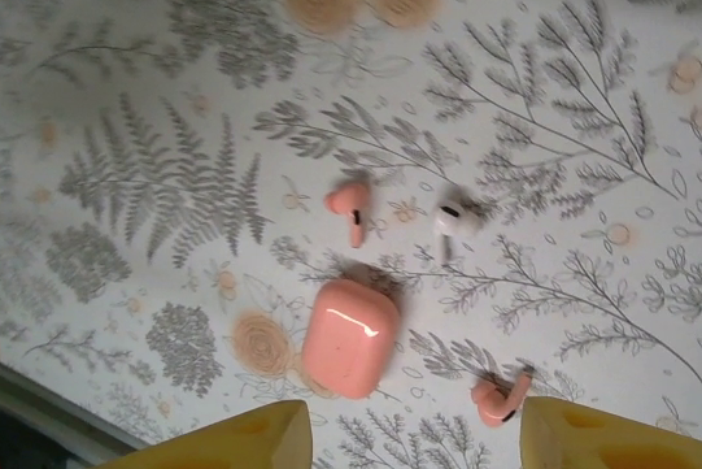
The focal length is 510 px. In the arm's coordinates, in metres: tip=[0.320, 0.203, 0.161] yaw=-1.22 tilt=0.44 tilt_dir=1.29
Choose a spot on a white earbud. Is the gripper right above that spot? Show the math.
White earbud: pixel (454, 221)
Going straight down, the gripper lands at: (527, 249)
Gap right in the picture ~ -0.030 m
Gap up in the picture ~ 0.014 m
Picture right, in the arm's axes = (cos(yaw), sin(yaw)) = (cos(-1.22), sin(-1.22)) = (0.344, -0.939)
Picture up, in the arm's axes = (-sin(yaw), cos(yaw)) = (0.939, 0.344)
Move = gap right * picture right + gap up * picture up = -0.030 * (0.344, -0.939) + 0.014 * (0.939, 0.344) = (0.003, 0.033) m
Goal = tip + move = (0.320, 0.203) + (0.003, 0.033) = (0.323, 0.236) m
Distance to move = sqrt(0.003**2 + 0.033**2) = 0.033 m
Lined up (within 0.02 m)? 0.033 >= 0.02, so no
